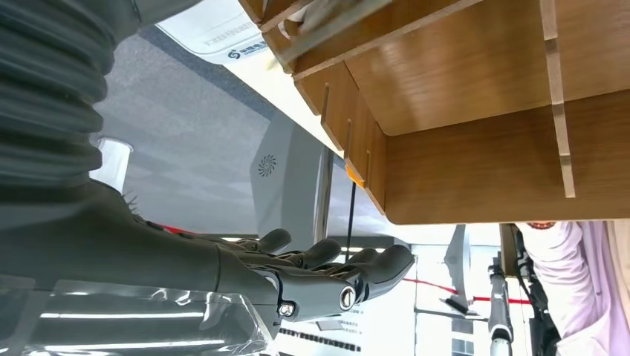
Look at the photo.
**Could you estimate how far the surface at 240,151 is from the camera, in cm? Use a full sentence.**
From where the picture was taken, the surface at 240,151 is about 249.8 cm away.

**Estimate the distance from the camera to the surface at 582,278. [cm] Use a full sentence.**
The estimated depth of the surface at 582,278 from the camera is 63.6 cm.

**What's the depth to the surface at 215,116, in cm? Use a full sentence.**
The range from the camera to the surface at 215,116 is 201.0 cm.

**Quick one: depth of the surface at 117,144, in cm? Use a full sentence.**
Measured from the camera, the surface at 117,144 is 264.0 cm away.

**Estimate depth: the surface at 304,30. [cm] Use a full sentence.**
The surface at 304,30 appears at a camera distance of 14.4 cm.

